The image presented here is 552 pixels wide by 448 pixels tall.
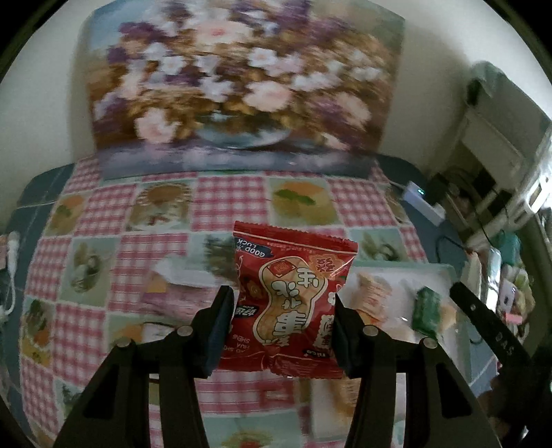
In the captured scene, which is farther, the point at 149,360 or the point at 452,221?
the point at 452,221

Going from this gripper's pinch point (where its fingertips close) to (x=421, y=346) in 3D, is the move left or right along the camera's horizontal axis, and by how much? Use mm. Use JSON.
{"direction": "right", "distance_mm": 59}

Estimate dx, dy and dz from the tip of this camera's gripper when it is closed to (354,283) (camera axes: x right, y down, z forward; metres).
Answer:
(0.112, 0.031, 0.147)

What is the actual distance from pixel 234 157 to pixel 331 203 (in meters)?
0.19

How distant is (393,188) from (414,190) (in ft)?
0.17

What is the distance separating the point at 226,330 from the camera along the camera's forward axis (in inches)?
3.64

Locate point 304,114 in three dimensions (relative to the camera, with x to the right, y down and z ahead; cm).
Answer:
(5.1, -21.2, 32.2)

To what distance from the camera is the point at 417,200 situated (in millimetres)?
389

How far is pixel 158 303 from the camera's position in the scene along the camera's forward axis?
0.20 metres

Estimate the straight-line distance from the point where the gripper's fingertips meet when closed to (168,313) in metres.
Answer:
0.15

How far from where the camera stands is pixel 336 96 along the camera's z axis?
301 mm

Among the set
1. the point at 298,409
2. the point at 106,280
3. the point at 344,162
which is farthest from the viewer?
the point at 344,162

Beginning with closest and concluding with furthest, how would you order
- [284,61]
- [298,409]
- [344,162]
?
1. [298,409]
2. [284,61]
3. [344,162]

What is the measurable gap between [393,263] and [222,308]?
274 millimetres

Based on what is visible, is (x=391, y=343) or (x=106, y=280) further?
(x=106, y=280)

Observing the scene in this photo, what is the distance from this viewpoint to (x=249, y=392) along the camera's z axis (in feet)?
0.62

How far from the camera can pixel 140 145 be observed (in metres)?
0.31

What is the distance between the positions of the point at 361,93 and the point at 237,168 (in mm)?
275

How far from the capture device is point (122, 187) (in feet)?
1.07

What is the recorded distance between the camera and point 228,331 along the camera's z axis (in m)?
0.09

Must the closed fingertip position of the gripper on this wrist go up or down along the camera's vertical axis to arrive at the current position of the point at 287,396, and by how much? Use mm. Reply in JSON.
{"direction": "down", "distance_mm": 148}

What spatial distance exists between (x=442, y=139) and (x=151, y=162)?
76.3cm

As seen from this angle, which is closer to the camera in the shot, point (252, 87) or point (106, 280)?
point (106, 280)

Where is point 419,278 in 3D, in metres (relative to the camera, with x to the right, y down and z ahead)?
(0.246, 0.072, 0.295)

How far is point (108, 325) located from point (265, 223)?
27.8 centimetres

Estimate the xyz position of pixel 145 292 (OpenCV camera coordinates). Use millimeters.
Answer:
(-151, 66, 207)

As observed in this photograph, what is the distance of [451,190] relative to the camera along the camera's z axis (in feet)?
1.72
